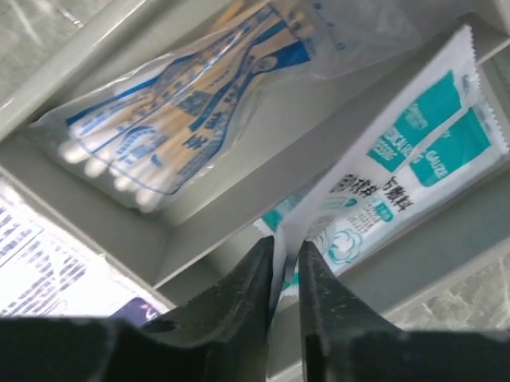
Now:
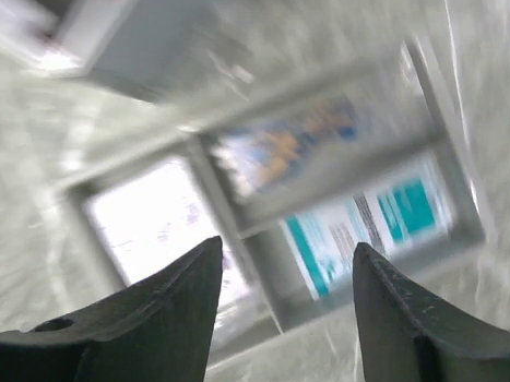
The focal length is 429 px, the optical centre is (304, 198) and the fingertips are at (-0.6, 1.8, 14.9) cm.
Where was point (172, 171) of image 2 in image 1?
[10, 210]
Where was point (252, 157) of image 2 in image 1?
[124, 154]
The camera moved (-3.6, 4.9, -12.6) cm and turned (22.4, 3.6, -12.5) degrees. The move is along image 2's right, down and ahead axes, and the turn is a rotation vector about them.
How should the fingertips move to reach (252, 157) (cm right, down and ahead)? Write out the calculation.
Same point in image 1: (124, 154)
Lens distortion: small
With the camera's turn undone = (124, 154) rotated by (-22.4, -3.6, 12.5) degrees = (83, 281)
Parallax in x = 83 - 252 = -169 px
Pixels from centre = 83 - 304 = -221 px
Depth = (focal length * move right - pixels from centre * move ahead) / parallax = (429 * (-3.6) - (-221) * (-12.6)) / (-169) = (-1544.4 - 2784.6) / (-169) = -4329 / (-169) = 25.6 cm
Right of the camera = (x - centre x) * depth / focal length = (252 - 304) * 25.6 / 429 = -3.1 cm
Down from the camera = (y - centre y) * depth / focal length = (157 - 198) * 25.6 / 429 = -2.4 cm
Offset = (right, down, depth) - fingertips = (-3.1, -2.4, 25.6) - (-0.6, 1.8, 14.9) = (-2.5, -4.2, 10.7) cm
If I closed now, would that point be between the fingertips? no
